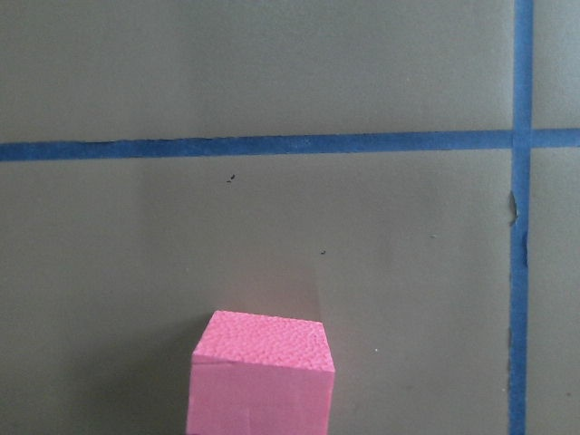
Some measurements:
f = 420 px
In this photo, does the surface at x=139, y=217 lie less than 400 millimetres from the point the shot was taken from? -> yep
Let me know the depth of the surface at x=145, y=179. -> about 230 millimetres
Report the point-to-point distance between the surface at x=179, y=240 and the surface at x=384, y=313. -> about 122 millimetres
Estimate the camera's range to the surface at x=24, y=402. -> about 239 millimetres
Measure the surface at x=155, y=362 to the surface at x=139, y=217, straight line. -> about 82 millimetres
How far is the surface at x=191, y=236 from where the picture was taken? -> about 232 millimetres
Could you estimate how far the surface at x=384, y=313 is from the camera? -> about 237 millimetres
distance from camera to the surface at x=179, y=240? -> about 232 millimetres
